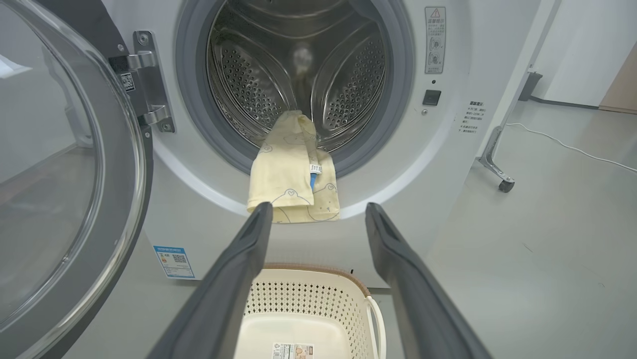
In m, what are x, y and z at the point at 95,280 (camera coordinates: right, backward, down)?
(-0.202, -0.215, 0.099)

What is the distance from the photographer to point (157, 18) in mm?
297

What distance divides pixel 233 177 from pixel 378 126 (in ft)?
0.863

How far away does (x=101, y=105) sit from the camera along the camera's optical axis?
0.214m

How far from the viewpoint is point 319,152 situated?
17.53 inches

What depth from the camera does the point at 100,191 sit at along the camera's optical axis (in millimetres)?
266

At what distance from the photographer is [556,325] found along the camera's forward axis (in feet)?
1.794

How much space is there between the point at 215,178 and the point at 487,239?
2.721ft

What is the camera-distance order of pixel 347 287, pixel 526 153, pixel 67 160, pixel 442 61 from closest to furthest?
pixel 67 160 → pixel 442 61 → pixel 347 287 → pixel 526 153

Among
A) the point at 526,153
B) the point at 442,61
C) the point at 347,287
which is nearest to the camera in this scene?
the point at 442,61

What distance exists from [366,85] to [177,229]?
0.445m

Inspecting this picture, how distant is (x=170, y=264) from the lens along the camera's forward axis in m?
0.547

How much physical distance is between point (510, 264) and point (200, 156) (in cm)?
86.5

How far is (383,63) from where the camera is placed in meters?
0.361

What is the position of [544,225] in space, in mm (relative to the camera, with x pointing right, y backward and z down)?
(812, -848, 191)

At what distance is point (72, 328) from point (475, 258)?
85.5 cm

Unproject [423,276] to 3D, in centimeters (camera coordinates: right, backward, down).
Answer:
(3.0, -6.9, 3.0)

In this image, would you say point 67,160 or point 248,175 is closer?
point 67,160

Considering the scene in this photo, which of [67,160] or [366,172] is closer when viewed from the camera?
[67,160]

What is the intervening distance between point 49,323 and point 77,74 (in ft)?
0.673

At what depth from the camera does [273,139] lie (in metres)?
0.464

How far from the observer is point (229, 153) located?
0.410 m

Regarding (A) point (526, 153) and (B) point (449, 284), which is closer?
(B) point (449, 284)
